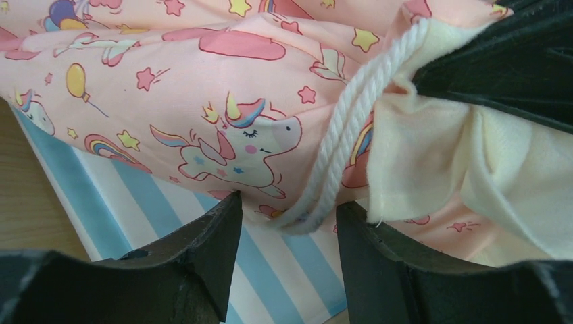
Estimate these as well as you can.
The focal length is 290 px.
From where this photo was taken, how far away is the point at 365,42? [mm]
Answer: 117 millimeters
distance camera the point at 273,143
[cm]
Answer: 10.9 centimeters
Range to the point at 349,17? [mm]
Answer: 142 millimeters
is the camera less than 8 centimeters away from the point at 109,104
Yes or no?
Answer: No
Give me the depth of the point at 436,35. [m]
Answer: 0.086 meters
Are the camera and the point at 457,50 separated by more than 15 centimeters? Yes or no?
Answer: No
